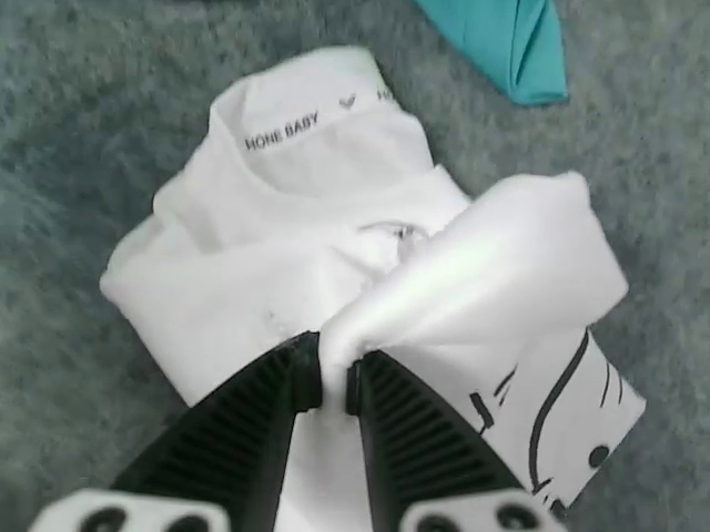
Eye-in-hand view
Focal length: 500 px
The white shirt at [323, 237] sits 14 cm from the camera.
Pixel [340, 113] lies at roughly 16 cm from the camera.
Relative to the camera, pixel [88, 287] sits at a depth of 18 cm.
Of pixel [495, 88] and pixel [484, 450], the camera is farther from pixel [495, 88].
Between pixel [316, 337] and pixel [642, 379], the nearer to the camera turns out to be pixel [316, 337].
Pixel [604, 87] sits 19 cm from the camera.
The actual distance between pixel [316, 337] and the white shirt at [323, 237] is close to 3 cm.
